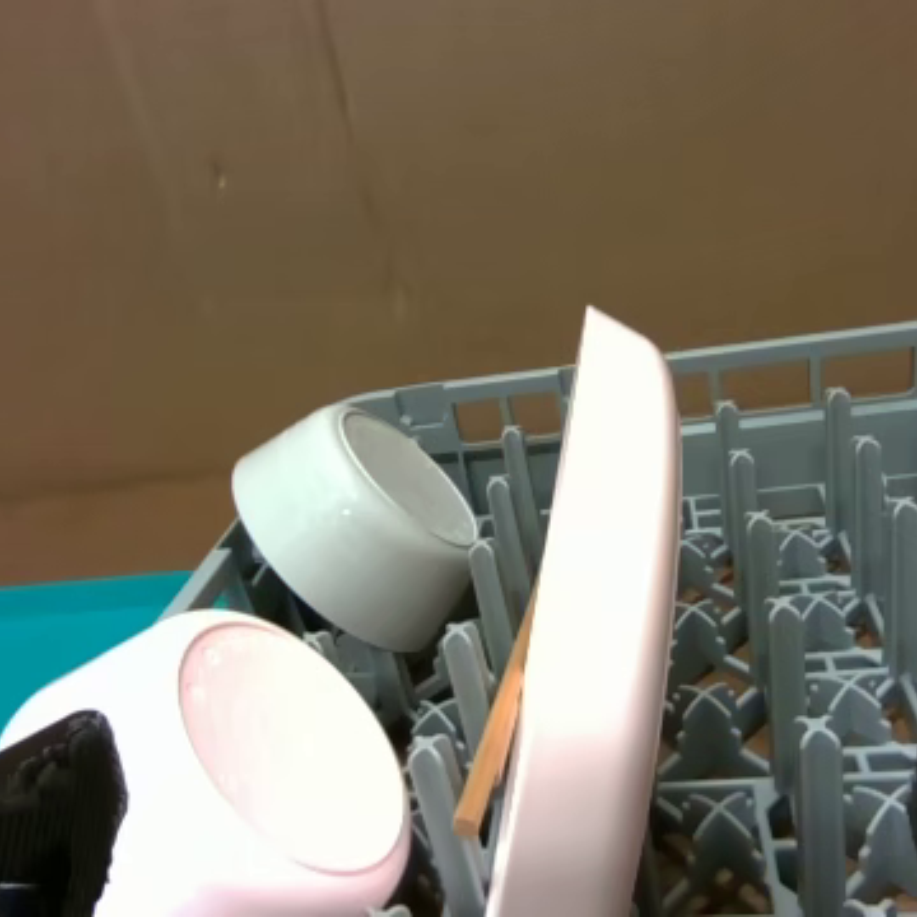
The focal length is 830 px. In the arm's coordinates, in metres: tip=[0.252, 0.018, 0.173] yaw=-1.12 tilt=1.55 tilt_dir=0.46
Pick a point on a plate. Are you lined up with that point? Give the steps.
Plate: at (597, 638)
Spot straight below the gripper: below the image
Offset right in the image ≈ 0.012 m
Offset up in the image ≈ 0.034 m
Image right, in the arm's axes = (cos(yaw), sin(yaw)) = (cos(-1.12), sin(-1.12)) = (0.436, -0.900)
Image up, in the arm's axes = (-sin(yaw), cos(yaw)) = (0.900, 0.436)
Move = offset right × image right + offset up × image up = 0.012 × (0.436, -0.900) + 0.034 × (0.900, 0.436) = (0.036, 0.004) m
Goal = tip + move = (0.252, 0.018) + (0.036, 0.004) = (0.288, 0.022) m
Distance to move = √(0.036² + 0.004²) = 0.036 m
Lined up (within 0.02 m)? 0.036 ≥ 0.02, so no
